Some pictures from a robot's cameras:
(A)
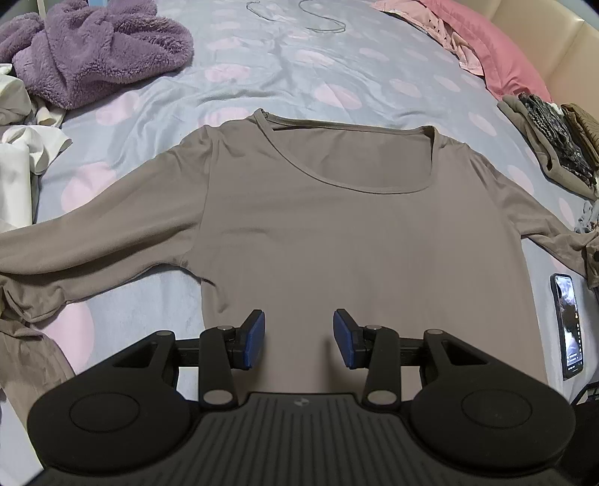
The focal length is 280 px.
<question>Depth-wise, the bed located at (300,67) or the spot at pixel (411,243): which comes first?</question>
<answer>the spot at pixel (411,243)</answer>
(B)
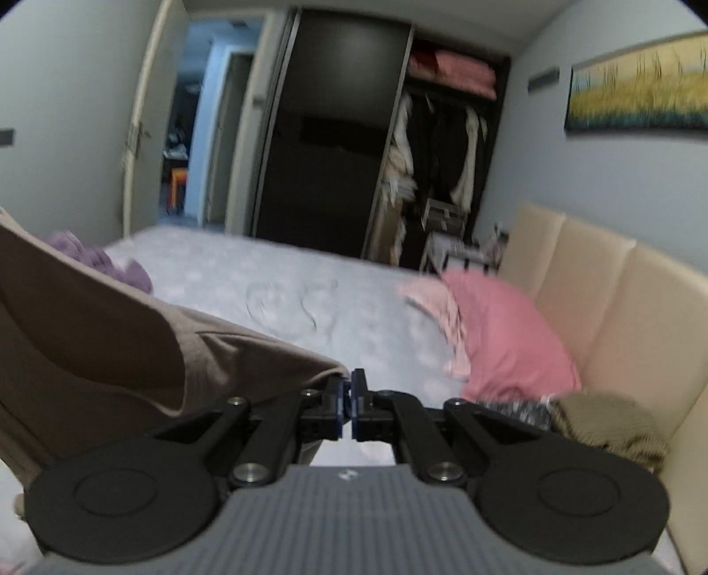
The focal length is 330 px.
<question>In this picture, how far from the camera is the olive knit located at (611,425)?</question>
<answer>about 49.2 centimeters</answer>
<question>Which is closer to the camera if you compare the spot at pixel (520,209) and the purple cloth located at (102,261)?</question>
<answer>the purple cloth located at (102,261)</answer>
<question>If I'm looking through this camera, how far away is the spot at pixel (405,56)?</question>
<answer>about 212.6 centimeters</answer>
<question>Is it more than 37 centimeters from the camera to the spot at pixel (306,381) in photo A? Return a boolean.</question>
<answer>false</answer>
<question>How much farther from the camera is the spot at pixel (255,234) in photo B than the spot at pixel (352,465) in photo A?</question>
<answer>271.4 centimeters</answer>
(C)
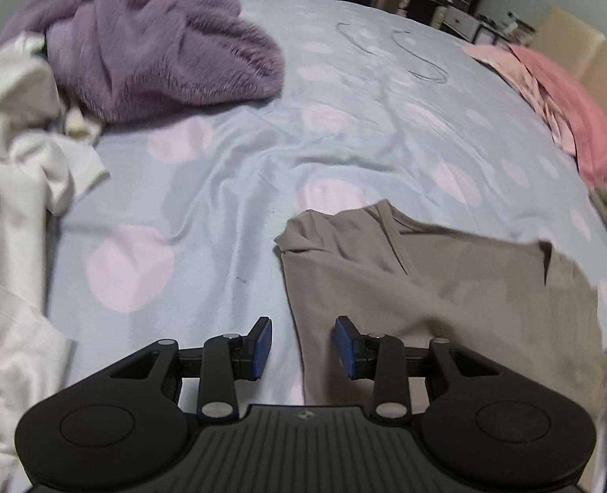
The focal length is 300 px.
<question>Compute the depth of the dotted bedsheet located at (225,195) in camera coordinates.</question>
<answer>about 24.3 centimeters</answer>
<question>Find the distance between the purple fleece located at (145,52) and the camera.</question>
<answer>about 22.6 centimeters</answer>
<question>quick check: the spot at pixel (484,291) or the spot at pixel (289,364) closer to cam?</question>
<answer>the spot at pixel (289,364)</answer>
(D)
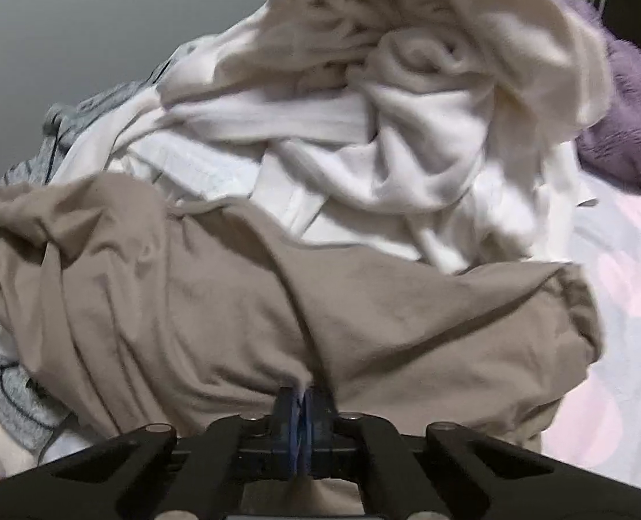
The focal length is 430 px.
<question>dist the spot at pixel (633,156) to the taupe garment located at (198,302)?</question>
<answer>about 46.5 centimeters</answer>
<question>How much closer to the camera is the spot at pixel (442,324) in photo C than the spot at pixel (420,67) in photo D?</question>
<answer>3.1 centimeters</answer>
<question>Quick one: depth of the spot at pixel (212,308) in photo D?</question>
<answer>about 18.0 centimeters</answer>
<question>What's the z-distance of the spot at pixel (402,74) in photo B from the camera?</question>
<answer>about 219.8 centimeters</answer>
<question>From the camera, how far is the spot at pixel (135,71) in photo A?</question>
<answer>about 29.6 centimeters</answer>
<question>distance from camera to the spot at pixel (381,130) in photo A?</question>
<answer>about 34.4 centimeters</answer>
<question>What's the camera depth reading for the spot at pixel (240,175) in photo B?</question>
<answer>about 253.3 centimeters</answer>
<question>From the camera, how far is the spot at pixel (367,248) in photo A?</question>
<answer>about 25.1 centimeters</answer>
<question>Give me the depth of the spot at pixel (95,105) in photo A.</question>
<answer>about 29.4 centimeters</answer>
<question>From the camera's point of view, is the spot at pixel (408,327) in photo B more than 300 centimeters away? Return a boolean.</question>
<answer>false</answer>
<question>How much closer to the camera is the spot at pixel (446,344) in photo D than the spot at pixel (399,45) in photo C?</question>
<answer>47.7 centimeters</answer>
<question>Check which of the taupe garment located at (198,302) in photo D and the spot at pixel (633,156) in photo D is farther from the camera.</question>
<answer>the spot at pixel (633,156) in photo D</answer>
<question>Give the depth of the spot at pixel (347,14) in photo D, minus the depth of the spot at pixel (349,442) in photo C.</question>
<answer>15.3 centimeters</answer>
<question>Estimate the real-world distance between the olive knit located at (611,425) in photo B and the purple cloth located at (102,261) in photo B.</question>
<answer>about 130.8 centimeters</answer>
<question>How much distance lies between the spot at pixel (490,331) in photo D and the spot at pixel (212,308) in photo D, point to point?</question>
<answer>about 12.9 centimeters</answer>
